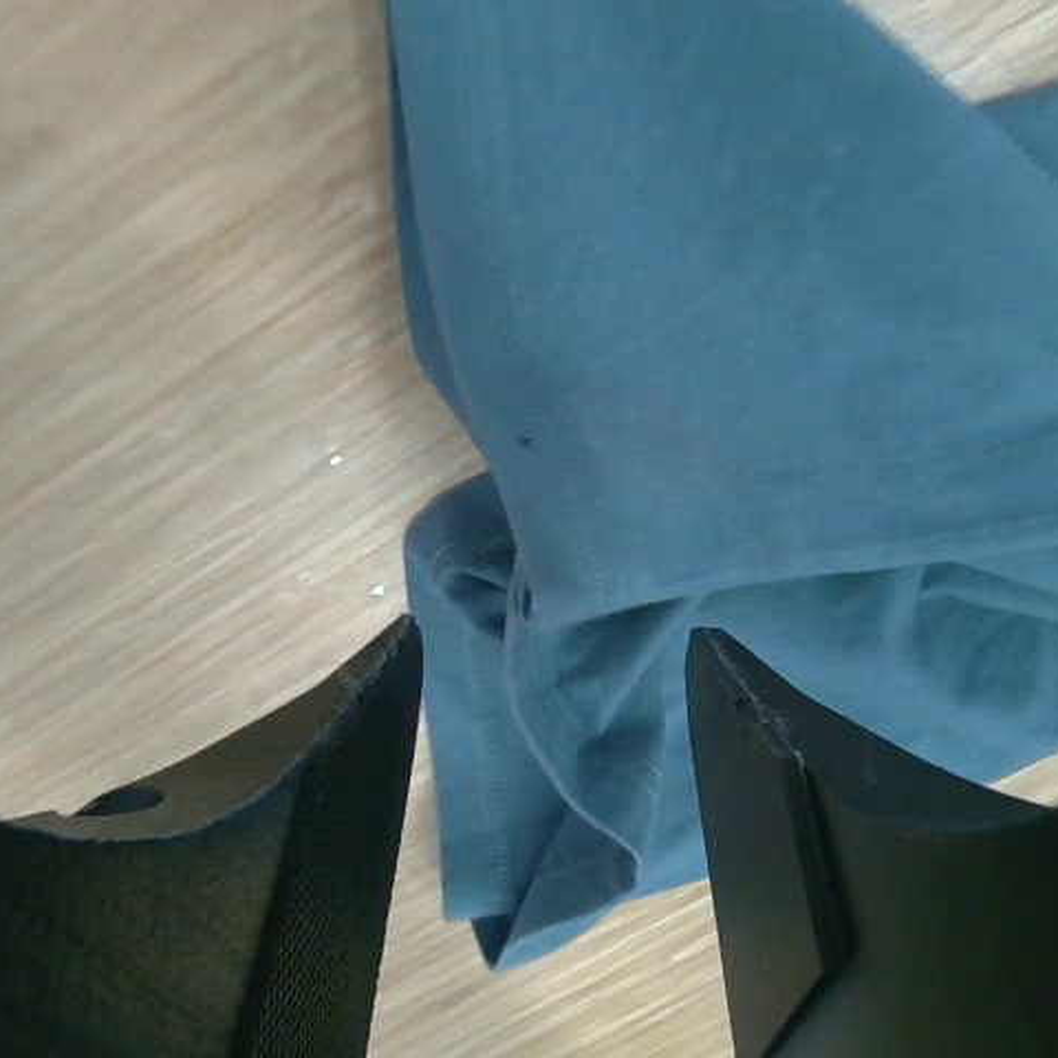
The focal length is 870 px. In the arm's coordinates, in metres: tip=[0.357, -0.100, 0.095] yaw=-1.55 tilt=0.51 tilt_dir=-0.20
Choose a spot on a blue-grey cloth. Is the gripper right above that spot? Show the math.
Blue-grey cloth: pixel (865, 373)
Going straight down, the gripper lands at: (539, 554)
Gap right in the picture ≈ 0.083 m
Gap up in the picture ≈ 0.031 m
Picture right, in the arm's axes = (cos(yaw), sin(yaw)) = (cos(-1.55), sin(-1.55)) = (0.021, -1.000)
Picture up, in the arm's axes = (-sin(yaw), cos(yaw)) = (1.000, 0.021)
Move = gap right × picture right + gap up × picture up = 0.083 × (0.021, -1.000) + 0.031 × (1.000, 0.021) = (0.033, -0.082) m
New position = tip + move = (0.357, -0.100) + (0.033, -0.082) = (0.390, -0.182) m
Length of the move = √(0.033² + (-0.082)²) = 0.088 m
Lined up (within 0.02 m)? 0.088 ≥ 0.02, so no
